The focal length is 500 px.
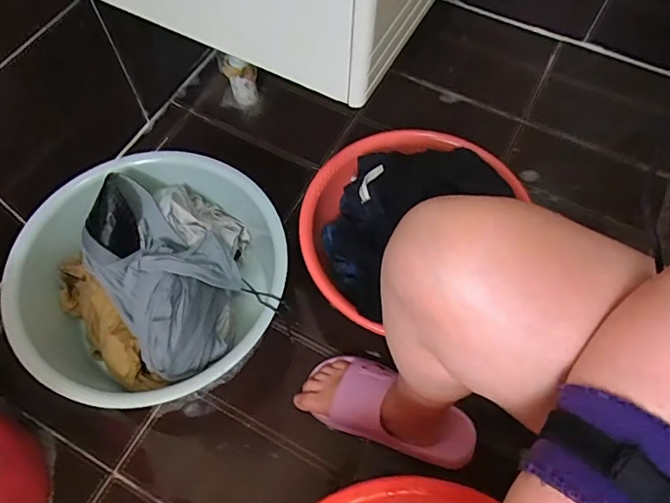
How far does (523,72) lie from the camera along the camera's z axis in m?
1.142

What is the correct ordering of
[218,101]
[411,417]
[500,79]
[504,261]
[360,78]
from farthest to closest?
[500,79], [218,101], [411,417], [360,78], [504,261]

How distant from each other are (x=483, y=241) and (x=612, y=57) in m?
1.055

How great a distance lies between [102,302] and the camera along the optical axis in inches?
28.86

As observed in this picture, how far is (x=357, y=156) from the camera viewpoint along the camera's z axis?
2.674ft

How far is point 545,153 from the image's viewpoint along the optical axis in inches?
38.29

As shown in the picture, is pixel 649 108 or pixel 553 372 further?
pixel 649 108

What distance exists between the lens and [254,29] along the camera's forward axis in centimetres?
55.0

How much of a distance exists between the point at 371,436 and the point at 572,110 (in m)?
0.853

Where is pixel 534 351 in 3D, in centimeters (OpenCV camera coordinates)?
(13.8, 6.9, 34.4)

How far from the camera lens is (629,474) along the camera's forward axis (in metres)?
0.282

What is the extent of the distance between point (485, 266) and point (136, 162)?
649 mm

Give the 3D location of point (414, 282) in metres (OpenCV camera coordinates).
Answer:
(0.056, 0.022, 0.357)

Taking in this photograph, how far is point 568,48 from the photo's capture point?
3.531ft

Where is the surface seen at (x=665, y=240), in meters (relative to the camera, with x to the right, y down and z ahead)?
(0.613, -0.020, 0.922)

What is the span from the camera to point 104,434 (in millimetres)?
932

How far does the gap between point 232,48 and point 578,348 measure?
491mm

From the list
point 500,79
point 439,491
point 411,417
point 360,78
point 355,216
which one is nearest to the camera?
point 439,491

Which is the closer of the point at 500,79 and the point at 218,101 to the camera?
the point at 218,101

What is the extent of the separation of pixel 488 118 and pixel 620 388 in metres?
0.867

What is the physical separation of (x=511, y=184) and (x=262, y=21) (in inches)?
18.38

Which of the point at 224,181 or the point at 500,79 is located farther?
the point at 500,79

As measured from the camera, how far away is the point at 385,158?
725mm
